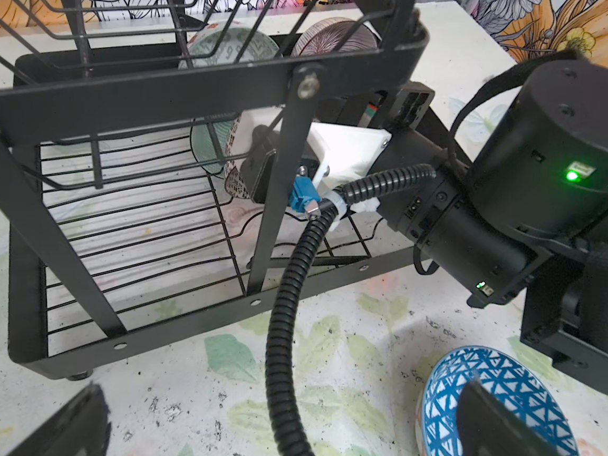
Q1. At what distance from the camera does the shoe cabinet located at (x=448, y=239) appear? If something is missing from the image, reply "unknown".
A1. unknown

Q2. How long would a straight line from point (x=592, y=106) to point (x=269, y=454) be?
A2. about 28.2 centimetres

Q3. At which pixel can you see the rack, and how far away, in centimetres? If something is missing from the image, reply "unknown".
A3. (x=173, y=326), 26.0 centimetres

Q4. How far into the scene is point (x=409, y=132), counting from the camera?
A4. about 23.0 centimetres

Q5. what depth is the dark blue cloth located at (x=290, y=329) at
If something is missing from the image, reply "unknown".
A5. unknown

